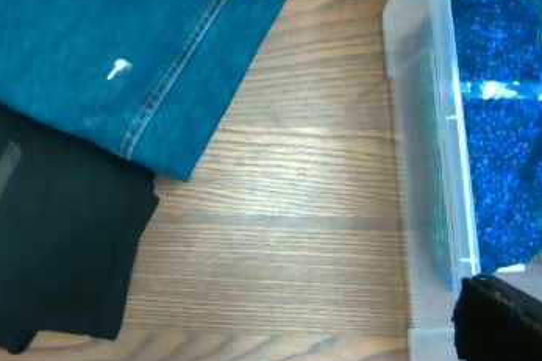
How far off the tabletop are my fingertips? 31.8 centimeters.
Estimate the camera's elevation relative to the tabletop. 41.9 centimeters.
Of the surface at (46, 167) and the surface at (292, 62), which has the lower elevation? The surface at (292, 62).
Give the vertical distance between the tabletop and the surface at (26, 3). 5.8 centimeters.
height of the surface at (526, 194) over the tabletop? 5.7 centimeters.
